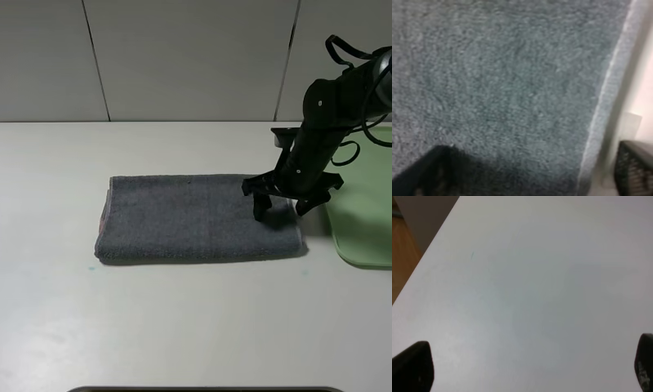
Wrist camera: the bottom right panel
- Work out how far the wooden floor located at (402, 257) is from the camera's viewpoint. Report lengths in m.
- 1.464 m
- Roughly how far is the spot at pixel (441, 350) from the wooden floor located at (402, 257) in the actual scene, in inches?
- 50.6 in
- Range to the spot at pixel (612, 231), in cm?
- 49.9 cm
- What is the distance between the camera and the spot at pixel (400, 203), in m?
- 0.900 m
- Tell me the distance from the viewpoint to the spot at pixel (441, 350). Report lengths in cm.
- 35.7 cm
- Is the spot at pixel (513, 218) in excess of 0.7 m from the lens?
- No
